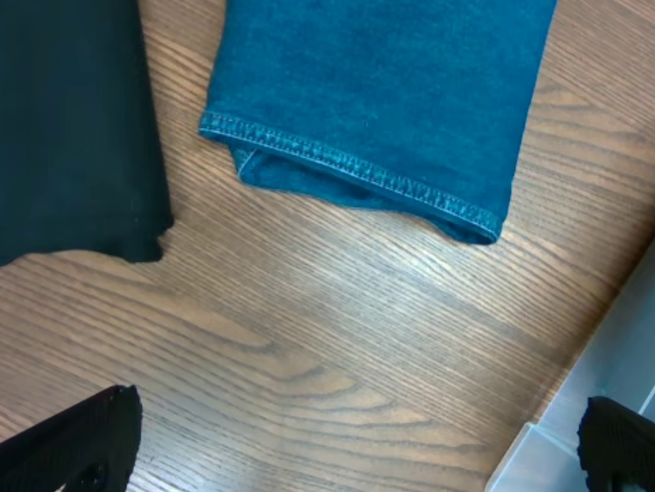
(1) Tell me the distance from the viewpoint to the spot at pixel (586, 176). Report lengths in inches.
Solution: 14.0in.
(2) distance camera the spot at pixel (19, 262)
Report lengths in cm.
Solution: 32.8cm.
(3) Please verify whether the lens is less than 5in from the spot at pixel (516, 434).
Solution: No.
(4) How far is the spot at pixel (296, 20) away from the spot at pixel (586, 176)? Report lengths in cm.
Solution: 25.4cm.
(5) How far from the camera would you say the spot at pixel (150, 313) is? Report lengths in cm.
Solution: 33.1cm.
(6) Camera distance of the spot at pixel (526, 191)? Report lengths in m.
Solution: 0.353m.
